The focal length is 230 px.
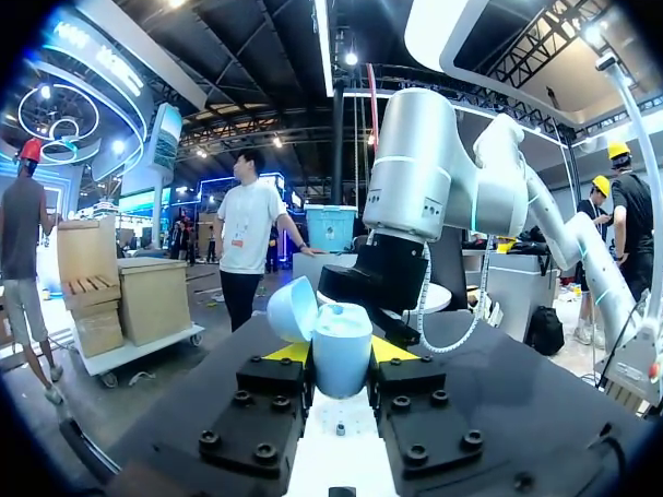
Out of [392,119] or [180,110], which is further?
[180,110]

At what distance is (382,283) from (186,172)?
7609 millimetres

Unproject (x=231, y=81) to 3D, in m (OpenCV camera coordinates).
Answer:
(-1.937, -3.160, 3.197)

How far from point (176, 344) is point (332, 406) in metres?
2.071

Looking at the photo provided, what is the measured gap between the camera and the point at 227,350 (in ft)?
1.362

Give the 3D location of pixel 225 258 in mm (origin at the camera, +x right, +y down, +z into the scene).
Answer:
(-720, 65, 1447)

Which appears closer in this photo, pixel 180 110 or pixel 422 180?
pixel 422 180

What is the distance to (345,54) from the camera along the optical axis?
2159mm

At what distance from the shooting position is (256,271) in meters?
1.475

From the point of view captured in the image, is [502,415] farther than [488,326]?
No

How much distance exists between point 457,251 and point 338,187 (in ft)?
7.175

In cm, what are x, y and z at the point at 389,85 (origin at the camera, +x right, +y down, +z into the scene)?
(84.6, -246.4, 275.9)

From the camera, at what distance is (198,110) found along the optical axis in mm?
2960

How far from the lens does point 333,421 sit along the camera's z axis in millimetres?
222

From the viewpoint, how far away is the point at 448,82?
2.518 metres

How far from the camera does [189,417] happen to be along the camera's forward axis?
0.194 metres

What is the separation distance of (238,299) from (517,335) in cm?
221.3

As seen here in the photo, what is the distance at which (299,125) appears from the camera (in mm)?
4834

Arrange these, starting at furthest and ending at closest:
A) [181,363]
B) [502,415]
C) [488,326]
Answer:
[181,363]
[488,326]
[502,415]

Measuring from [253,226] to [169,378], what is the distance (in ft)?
4.121

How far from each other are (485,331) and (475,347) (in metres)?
0.111

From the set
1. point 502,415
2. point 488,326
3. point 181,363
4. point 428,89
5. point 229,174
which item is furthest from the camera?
point 229,174

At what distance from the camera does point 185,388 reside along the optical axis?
256 mm
